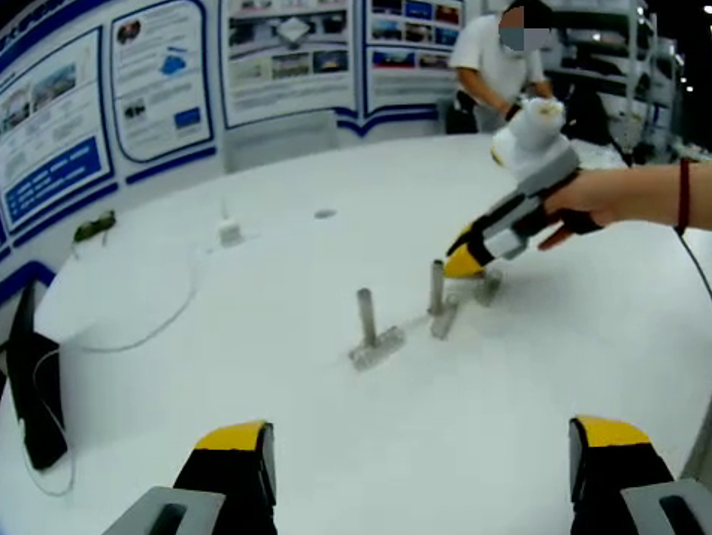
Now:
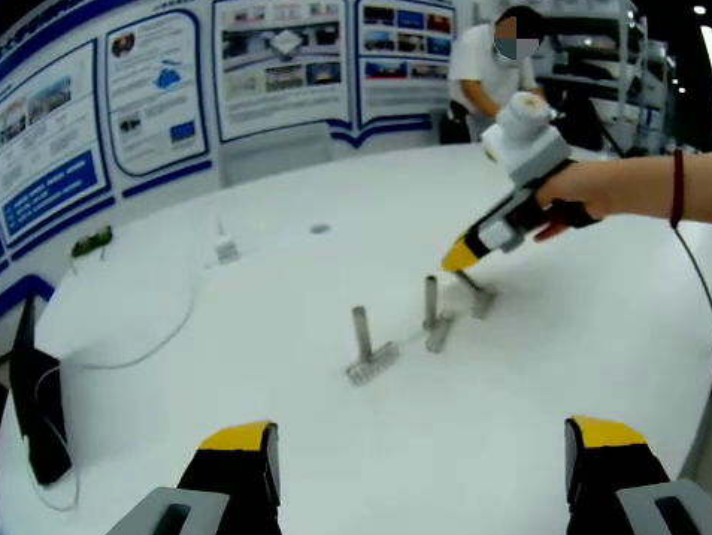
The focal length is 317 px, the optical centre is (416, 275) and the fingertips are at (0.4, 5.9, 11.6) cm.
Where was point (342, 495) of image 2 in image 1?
[342, 483]
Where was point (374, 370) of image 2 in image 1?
[378, 354]
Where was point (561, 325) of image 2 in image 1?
[567, 318]
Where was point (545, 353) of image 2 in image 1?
[550, 344]
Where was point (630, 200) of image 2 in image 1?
[637, 209]
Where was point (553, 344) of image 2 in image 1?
[558, 335]
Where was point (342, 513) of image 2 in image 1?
[341, 502]
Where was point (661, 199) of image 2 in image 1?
[668, 208]
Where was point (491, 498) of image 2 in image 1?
[493, 490]
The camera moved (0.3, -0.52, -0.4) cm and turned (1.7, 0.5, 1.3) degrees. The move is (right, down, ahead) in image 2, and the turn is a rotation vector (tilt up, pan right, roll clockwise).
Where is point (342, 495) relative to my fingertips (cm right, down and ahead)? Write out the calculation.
Same point in image 1: (342, 483)
Lens distortion: too large to triangulate
Estimated depth ≈ 17.3 cm
Right of the camera ≈ -5.0 cm
Down from the camera ≈ 14.9 cm
Offset = (right, down, depth) - fingertips = (-5.0, 14.9, 17.3) - (0.4, 5.9, 11.6) = (-5.4, 9.0, 5.7) cm
Between the fingers? no
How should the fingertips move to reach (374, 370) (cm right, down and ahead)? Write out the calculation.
Same point in image 1: (378, 354)
Lens distortion: small
Corrected for the turn = (378, 354) rotated by (-1.7, -0.5, -1.3) degrees = (377, 365)
Shift in y = 365 - 370 = -5 px, too small to triangulate
Estimated depth ≈ 27.4 cm
Right of the camera ≈ -3.8 cm
Down from the camera ≈ 8.5 cm
Offset = (right, down, depth) - fingertips = (-3.8, 8.5, 27.4) - (0.4, 5.9, 11.6) = (-4.2, 2.6, 15.8) cm
Between the fingers? no
